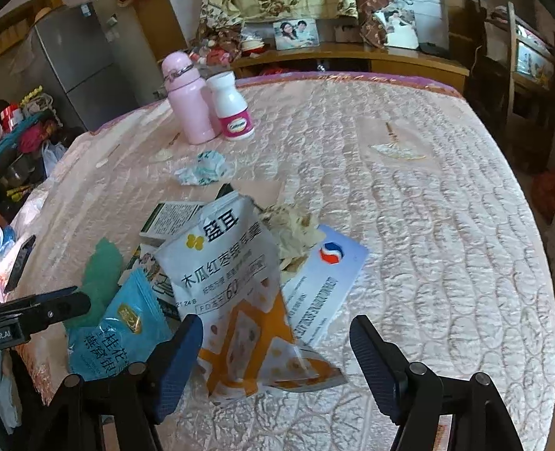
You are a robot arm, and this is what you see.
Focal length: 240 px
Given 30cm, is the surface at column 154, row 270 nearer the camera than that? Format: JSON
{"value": true}
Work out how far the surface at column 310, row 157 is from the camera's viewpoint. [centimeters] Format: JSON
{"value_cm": 29.9}
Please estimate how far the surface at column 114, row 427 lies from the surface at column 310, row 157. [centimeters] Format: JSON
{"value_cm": 36.3}
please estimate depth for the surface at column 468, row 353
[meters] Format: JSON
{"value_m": 0.119}
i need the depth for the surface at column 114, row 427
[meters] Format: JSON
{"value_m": 0.121}
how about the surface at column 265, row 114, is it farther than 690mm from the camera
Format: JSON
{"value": false}
